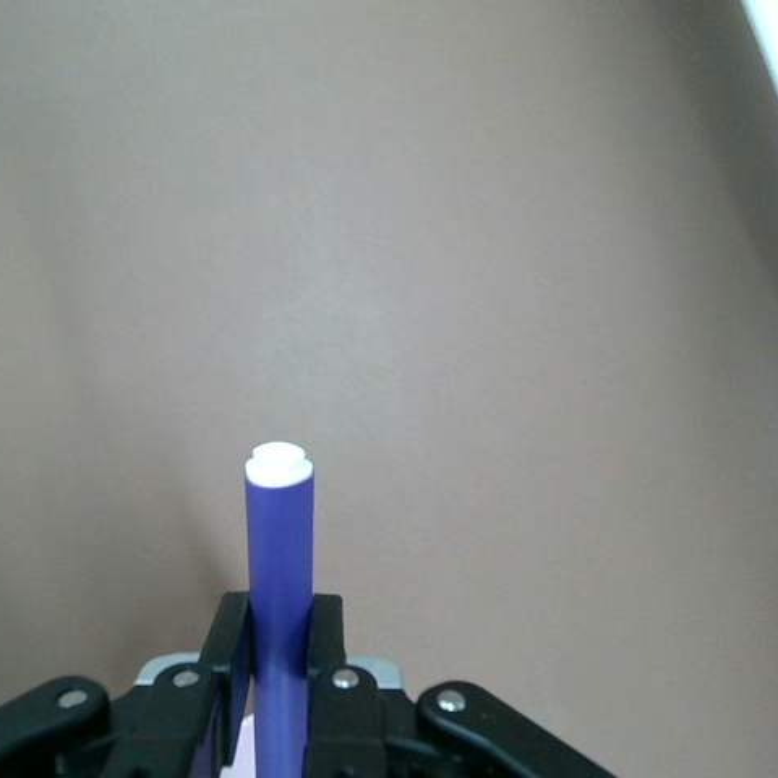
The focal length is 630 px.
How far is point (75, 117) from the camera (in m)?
0.369
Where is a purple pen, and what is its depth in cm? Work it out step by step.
Location: (279, 474)
Edges: (253, 610), (308, 610)
Span in pixels = 308 - 253 = 55 px
True span: about 1.3 cm
Distance = focal length * true span / span in pixels = 630 * 1.3 / 55 = 14.9 cm
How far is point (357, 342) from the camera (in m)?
0.378
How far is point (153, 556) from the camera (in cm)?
35.8
